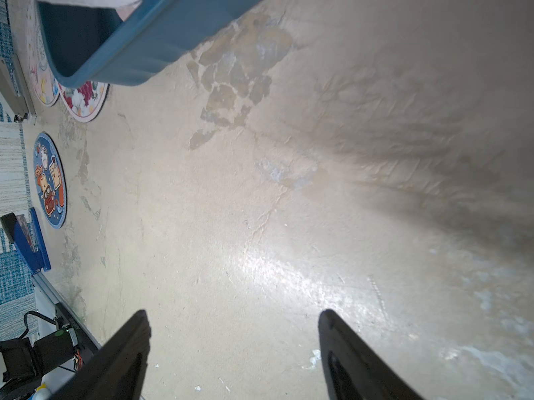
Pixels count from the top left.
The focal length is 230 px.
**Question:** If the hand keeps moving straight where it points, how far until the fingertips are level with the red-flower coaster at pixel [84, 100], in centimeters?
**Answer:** Approx. 28.7 centimeters.

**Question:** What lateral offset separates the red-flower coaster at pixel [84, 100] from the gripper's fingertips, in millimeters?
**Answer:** Just about 220 millimeters to the left.

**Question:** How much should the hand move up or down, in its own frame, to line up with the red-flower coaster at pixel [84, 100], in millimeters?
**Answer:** You'd move 61 millimeters up.

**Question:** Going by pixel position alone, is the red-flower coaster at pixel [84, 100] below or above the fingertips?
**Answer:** The red-flower coaster at pixel [84, 100] appears above the fingertips in the camera image.

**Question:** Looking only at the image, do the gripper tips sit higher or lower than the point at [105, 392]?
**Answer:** In the image, the gripper tips appear higher than the point at [105, 392].

